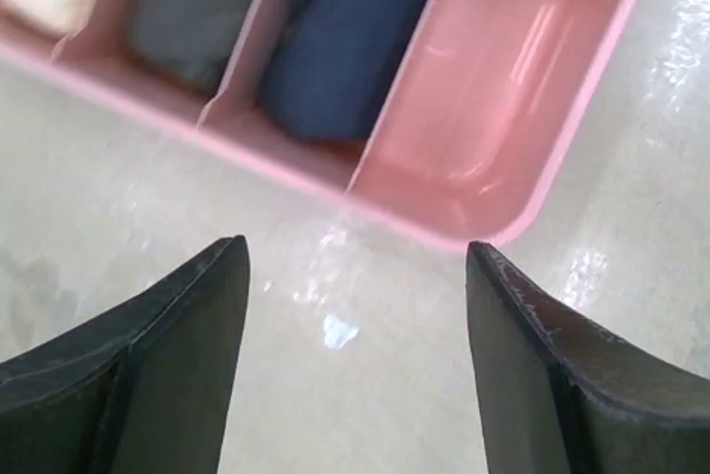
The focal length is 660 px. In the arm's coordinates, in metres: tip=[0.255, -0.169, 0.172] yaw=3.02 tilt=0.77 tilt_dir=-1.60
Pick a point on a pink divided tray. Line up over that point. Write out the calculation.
Pink divided tray: pixel (452, 170)
Where the gripper would land: (399, 170)
Error right in the picture ≈ 0.024 m
Error up in the picture ≈ 0.000 m
Picture right, in the arm's axes = (cos(yaw), sin(yaw)) = (cos(3.02), sin(3.02)) = (-0.993, 0.121)
Picture up, in the arm's axes = (-sin(yaw), cos(yaw)) = (-0.121, -0.993)
Move = error right · picture right + error up · picture up = 0.024 · (-0.993, 0.121) + 0.000 · (-0.121, -0.993) = (-0.024, 0.003) m
Goal = tip + move = (0.255, -0.169) + (-0.024, 0.003) = (0.231, -0.166) m
Distance to move = √((-0.024)² + 0.003²) = 0.024 m
Lined up to begin with (within 0.02 m)? 0.024 ≥ 0.02, so no
